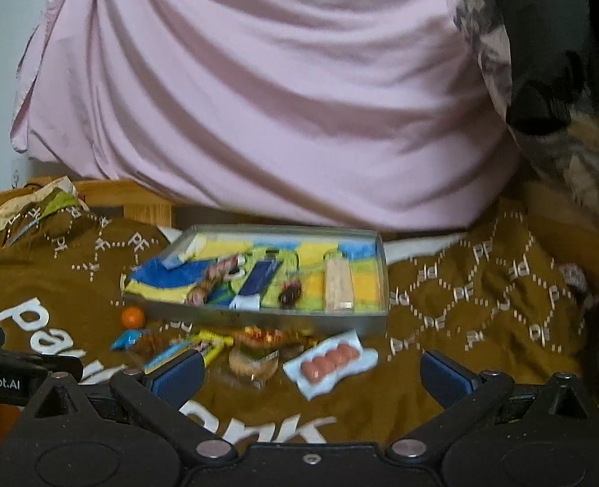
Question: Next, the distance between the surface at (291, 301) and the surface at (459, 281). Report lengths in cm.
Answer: 24.4

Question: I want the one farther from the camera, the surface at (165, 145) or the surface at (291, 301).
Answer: surface at (165, 145)

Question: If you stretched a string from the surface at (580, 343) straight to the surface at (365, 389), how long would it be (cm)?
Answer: 26.0

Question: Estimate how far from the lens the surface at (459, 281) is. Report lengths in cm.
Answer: 44.4

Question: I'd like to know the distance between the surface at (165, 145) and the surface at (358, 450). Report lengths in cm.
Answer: 65.0

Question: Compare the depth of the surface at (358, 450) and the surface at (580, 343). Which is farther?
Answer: surface at (580, 343)

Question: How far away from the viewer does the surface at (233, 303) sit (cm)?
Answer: 42.0

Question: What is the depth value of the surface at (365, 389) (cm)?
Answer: 27.0

